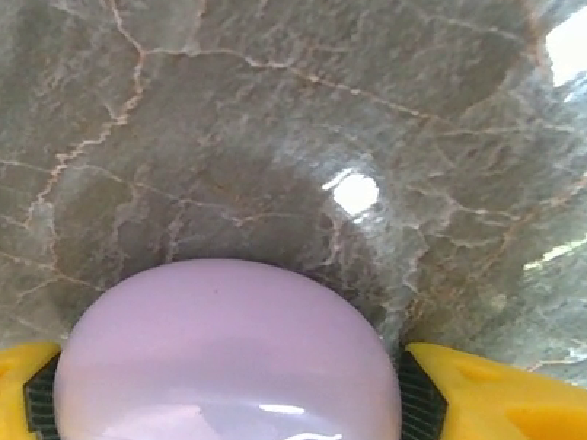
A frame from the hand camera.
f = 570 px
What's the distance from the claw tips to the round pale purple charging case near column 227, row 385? 23mm, roughly.
